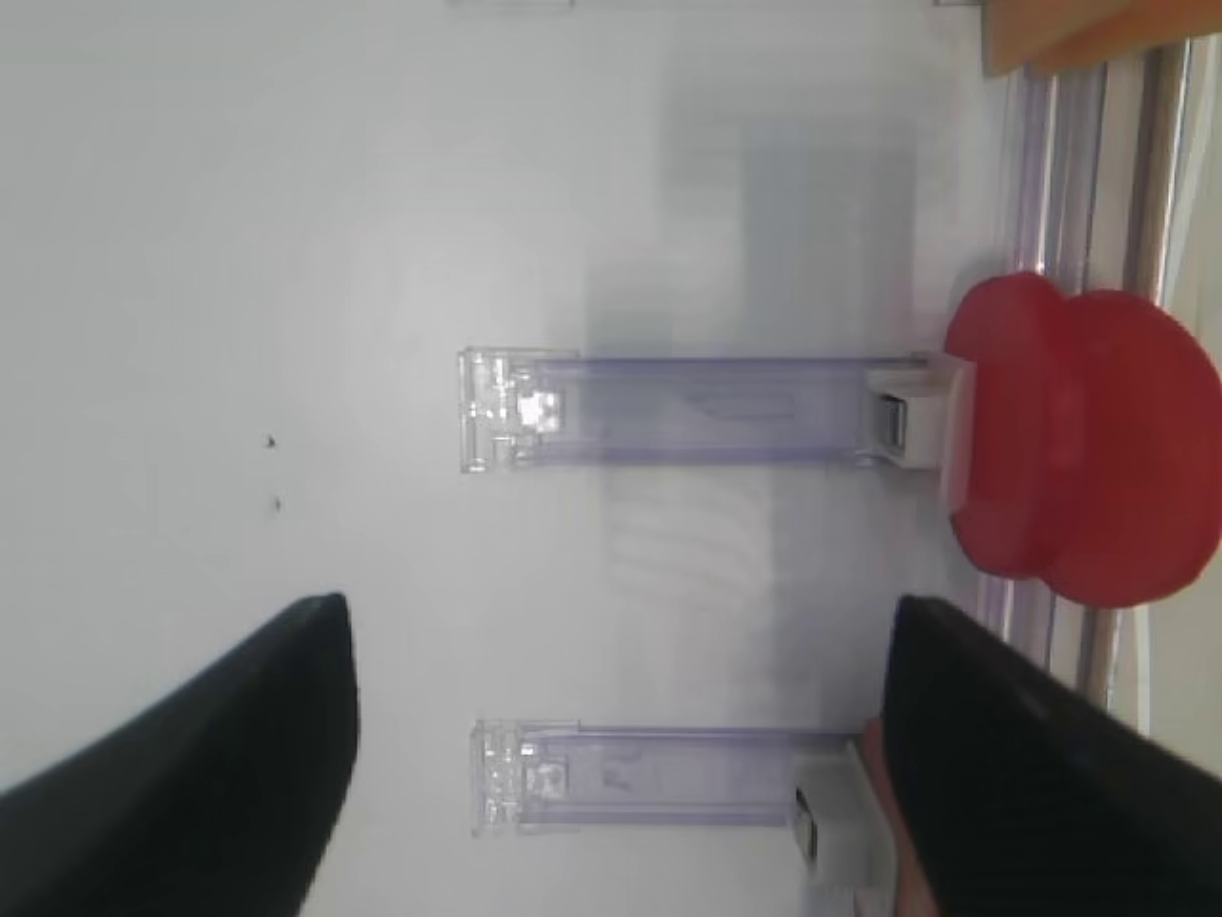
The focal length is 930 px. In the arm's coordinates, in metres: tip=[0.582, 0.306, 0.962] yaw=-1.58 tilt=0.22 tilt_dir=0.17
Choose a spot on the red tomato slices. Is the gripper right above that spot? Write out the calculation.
Red tomato slices: pixel (1079, 440)
Spot straight below the gripper: (633, 413)
Error right in the picture ~ 0.102 m
Error up in the picture ~ 0.008 m, ignoring height (the point only appears below the landing spot because of the viewpoint)
Picture right, in the arm's axes = (cos(yaw), sin(yaw)) = (cos(-1.58), sin(-1.58)) = (-0.009, -1.000)
Picture up, in the arm's axes = (-sin(yaw), cos(yaw)) = (1.000, -0.009)
Move = error right * picture right + error up * picture up = 0.102 * (-0.009, -1.000) + 0.008 * (1.000, -0.009) = (0.007, -0.102) m
New position = tip + move = (0.582, 0.306) + (0.007, -0.102) = (0.589, 0.204) m
Distance to move = sqrt(0.007**2 + (-0.102)**2) = 0.102 m
Lined up (within 0.02 m)? 0.102 >= 0.02, so no
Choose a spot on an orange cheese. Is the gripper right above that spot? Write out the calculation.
Orange cheese: pixel (1091, 37)
Spot straight below the gripper: (633, 413)
Error right in the picture ~ 0.116 m
Error up in the picture ~ 0.103 m
Picture right, in the arm's axes = (cos(yaw), sin(yaw)) = (cos(-1.58), sin(-1.58)) = (-0.009, -1.000)
Picture up, in the arm's axes = (-sin(yaw), cos(yaw)) = (1.000, -0.009)
Move = error right * picture right + error up * picture up = 0.116 * (-0.009, -1.000) + 0.103 * (1.000, -0.009) = (0.102, -0.117) m
New position = tip + move = (0.582, 0.306) + (0.102, -0.117) = (0.684, 0.189) m
Distance to move = sqrt(0.102**2 + (-0.117)**2) = 0.155 m
Lined up (within 0.02 m)? 0.155 >= 0.02, so no
